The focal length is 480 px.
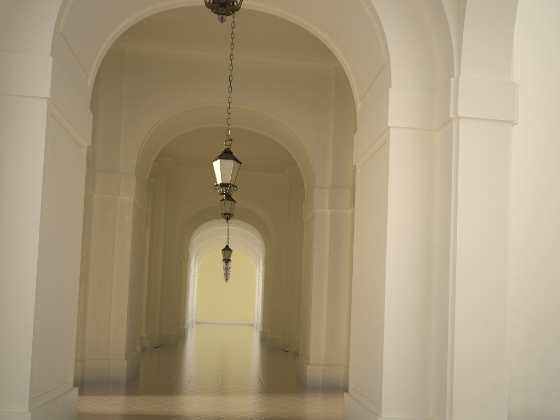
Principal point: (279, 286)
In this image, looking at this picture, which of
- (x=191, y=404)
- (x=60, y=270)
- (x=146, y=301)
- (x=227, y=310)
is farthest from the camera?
(x=227, y=310)

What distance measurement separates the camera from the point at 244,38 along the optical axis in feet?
29.7

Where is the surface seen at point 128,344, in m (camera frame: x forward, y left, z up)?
(9.47, 3.00, -1.14)

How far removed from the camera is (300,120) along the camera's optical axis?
977 centimetres

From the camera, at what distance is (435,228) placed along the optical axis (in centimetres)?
527

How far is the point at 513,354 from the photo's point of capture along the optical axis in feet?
22.3

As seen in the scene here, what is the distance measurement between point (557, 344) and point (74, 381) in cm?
795

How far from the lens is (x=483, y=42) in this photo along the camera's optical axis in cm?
496

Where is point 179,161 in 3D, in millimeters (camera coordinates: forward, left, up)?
(17052, 3593, 4444)

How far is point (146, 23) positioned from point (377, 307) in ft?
22.8

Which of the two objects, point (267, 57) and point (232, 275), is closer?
point (267, 57)

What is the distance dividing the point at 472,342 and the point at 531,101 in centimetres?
426

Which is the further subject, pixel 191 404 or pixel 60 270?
pixel 191 404

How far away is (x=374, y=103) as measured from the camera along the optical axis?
19.3 feet

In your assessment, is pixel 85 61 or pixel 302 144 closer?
pixel 85 61

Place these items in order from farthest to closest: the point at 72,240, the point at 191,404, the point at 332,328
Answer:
1. the point at 332,328
2. the point at 191,404
3. the point at 72,240

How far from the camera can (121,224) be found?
366 inches

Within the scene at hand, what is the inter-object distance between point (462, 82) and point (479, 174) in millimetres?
951

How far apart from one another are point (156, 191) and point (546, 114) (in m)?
12.8

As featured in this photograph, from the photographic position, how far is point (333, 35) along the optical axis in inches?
251

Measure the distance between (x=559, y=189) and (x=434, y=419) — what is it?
4170 millimetres

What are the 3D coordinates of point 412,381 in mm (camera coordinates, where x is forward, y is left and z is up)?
(5172, -1432, -1032)

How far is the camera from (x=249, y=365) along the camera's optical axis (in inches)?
498
